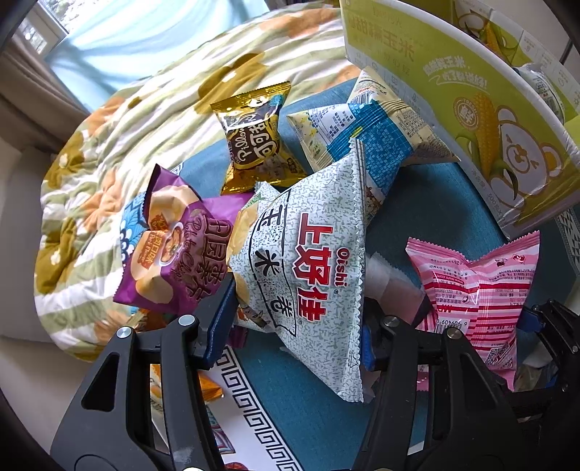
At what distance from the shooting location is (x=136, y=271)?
145 millimetres

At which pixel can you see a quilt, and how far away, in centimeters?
(109, 151), 62.8 centimeters

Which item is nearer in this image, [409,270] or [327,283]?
[327,283]

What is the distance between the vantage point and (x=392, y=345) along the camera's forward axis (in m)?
0.065

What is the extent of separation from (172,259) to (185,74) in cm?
81.5

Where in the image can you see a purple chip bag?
(174, 253)

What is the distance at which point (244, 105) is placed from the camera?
0.640 ft

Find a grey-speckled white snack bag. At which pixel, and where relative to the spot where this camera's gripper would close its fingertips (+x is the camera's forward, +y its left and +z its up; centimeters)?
[304,275], offset (-3.5, -0.7, 1.2)

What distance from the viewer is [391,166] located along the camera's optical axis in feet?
0.402

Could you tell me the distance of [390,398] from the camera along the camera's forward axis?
44 mm

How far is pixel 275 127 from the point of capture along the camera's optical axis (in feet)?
0.578

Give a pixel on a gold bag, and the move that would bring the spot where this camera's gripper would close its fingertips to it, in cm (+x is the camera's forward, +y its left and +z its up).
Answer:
(257, 141), offset (4.7, 2.7, 10.2)

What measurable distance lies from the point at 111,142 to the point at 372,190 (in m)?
0.935

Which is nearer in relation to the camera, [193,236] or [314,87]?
[193,236]

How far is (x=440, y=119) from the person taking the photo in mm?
154

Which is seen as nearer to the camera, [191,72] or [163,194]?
[163,194]

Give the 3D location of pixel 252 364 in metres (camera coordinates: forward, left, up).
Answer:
(0.164, 0.033, -0.124)

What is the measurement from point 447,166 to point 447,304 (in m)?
0.140

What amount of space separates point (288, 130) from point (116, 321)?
654 millimetres

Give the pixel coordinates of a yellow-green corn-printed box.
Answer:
[467, 105]

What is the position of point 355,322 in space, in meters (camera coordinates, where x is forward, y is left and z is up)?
(0.082, -0.027, -0.041)

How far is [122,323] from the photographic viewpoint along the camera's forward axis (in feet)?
1.448
